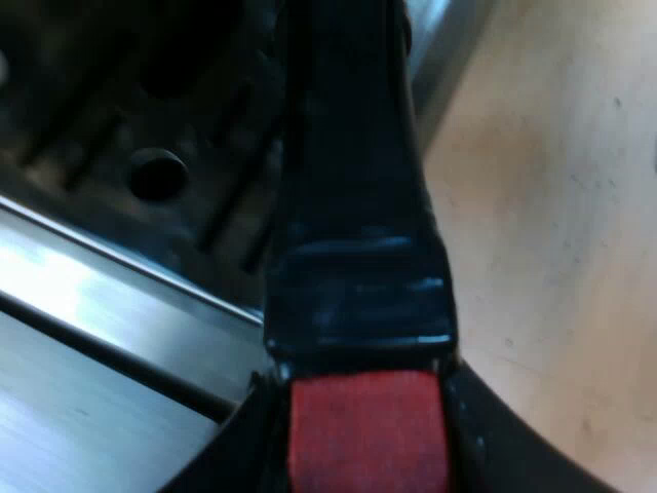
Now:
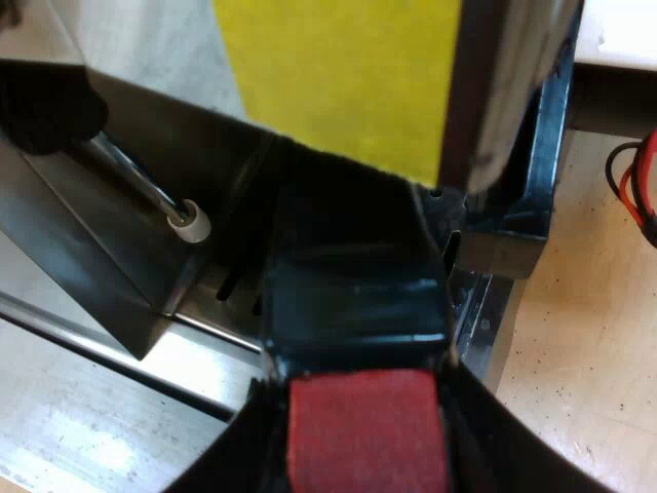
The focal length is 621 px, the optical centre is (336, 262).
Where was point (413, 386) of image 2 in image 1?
moved
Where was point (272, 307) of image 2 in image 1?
moved
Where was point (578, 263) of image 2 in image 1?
[475, 184]
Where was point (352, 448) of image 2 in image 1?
moved
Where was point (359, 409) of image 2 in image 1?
moved
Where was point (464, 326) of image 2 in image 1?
hidden
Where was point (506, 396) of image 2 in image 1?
hidden
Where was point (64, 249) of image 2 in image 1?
out of view
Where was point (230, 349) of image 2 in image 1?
[24, 225]
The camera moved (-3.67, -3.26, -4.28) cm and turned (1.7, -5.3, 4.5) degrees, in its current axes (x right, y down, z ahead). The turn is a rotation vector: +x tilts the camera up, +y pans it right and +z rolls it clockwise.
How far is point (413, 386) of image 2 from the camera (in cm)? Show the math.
In image 1: it moved, so can't triangulate
Depth ≈ 8.9 cm
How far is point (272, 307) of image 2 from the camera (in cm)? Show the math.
In image 1: it moved, so can't triangulate
Depth ≈ 9.4 cm
